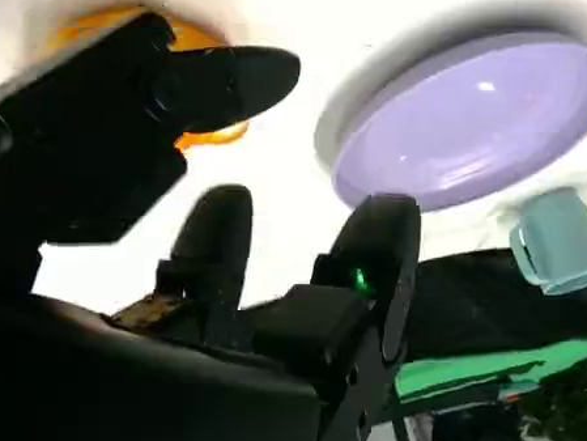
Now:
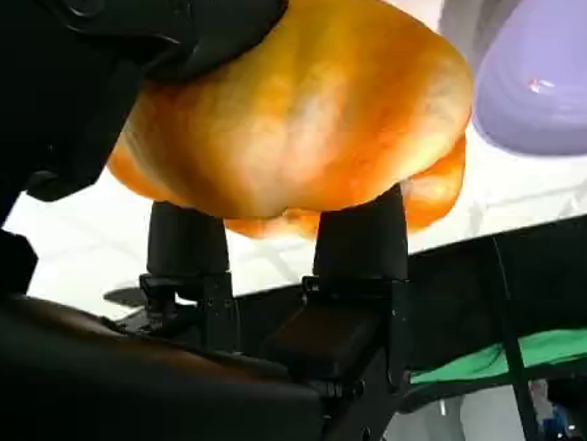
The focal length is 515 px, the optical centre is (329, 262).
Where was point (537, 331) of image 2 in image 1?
[408, 361]
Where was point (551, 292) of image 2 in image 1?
[418, 328]
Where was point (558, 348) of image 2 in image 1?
[427, 377]
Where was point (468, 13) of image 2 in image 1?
[331, 126]
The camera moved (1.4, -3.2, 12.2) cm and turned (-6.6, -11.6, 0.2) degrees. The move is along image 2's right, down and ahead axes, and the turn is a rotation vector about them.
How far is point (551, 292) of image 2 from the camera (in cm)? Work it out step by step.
Match in image 1: (418, 328)
Lens distortion: small
With the camera's turn undone = (418, 328) rotated by (6.6, 11.6, -0.2) degrees = (530, 270)
Disparity in y = 270 - 292 = -22 px
Pixels from centre = 270 - 262 = 8 px
Depth = (focal length * move down - pixels from centre * move ahead) / disparity = (515 * (-3.2) - 8 * 12.2) / (-22) = (-1648 - 97.6) / (-22) = -1745.6 / (-22) = 79.3 cm
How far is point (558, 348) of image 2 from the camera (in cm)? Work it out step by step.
Match in image 1: (427, 377)
Lens distortion: small
With the camera's turn undone = (427, 377) rotated by (6.6, 11.6, -0.2) degrees = (538, 320)
Disparity in y = 320 - 348 = -28 px
Pixels from centre = 320 - 262 = 58 px
Depth = (focal length * move down - pixels from centre * move ahead) / disparity = (515 * (-3.2) - 58 * 12.2) / (-28) = (-1648 - 707.6) / (-28) = -2355.6 / (-28) = 84.1 cm
